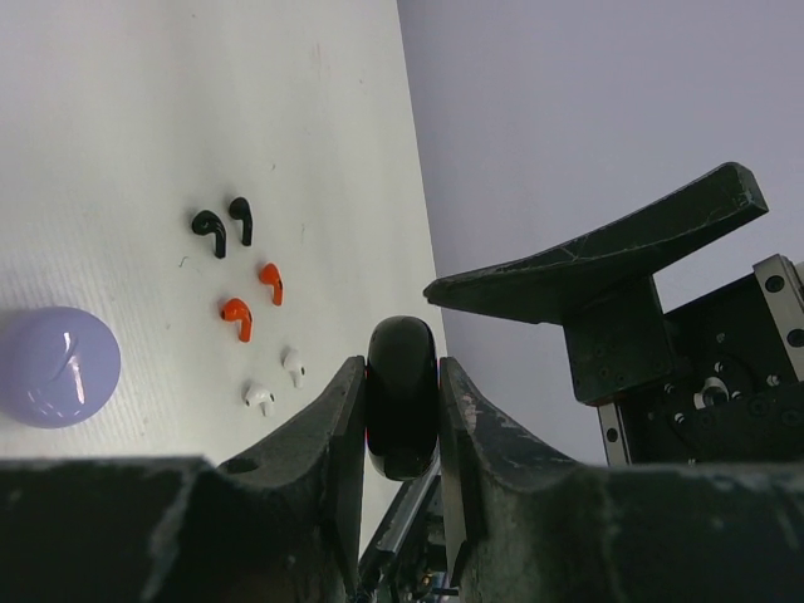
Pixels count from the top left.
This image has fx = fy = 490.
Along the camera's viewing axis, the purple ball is 190 mm out.
